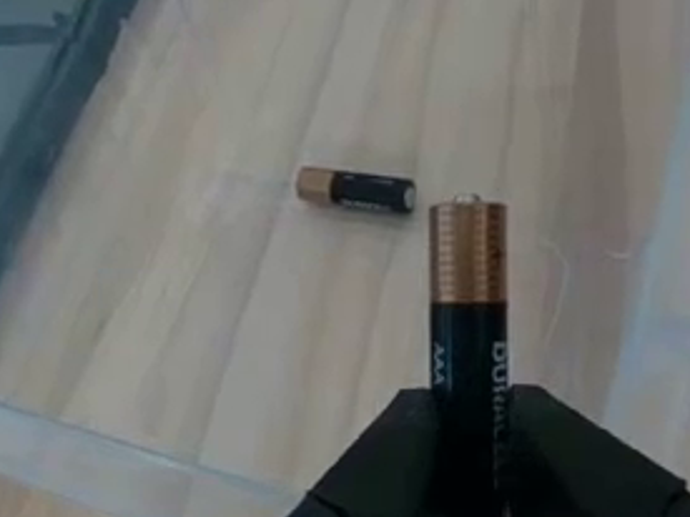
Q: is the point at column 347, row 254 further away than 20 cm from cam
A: yes
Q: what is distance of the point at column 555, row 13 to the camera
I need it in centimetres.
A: 36.3
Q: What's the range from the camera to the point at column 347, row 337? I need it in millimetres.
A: 308
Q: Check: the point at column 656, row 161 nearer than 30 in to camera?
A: yes
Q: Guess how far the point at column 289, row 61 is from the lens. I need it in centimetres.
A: 40.0
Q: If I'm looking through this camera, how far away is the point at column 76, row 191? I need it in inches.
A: 15.6
